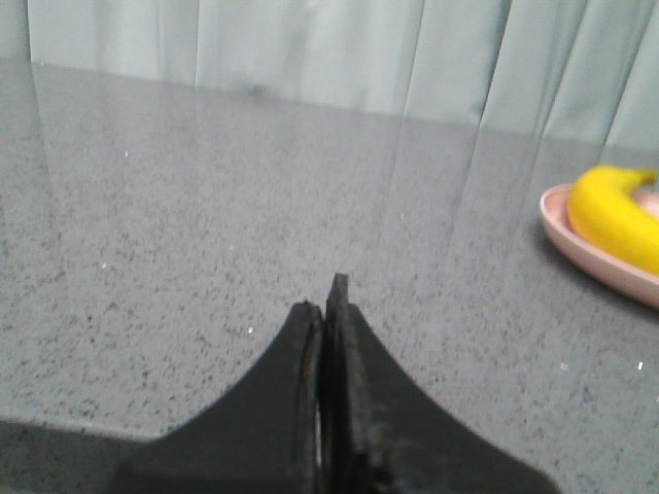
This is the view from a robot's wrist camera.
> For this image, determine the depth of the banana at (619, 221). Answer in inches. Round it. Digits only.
14
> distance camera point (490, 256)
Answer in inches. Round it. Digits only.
14
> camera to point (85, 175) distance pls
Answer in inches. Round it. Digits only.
16
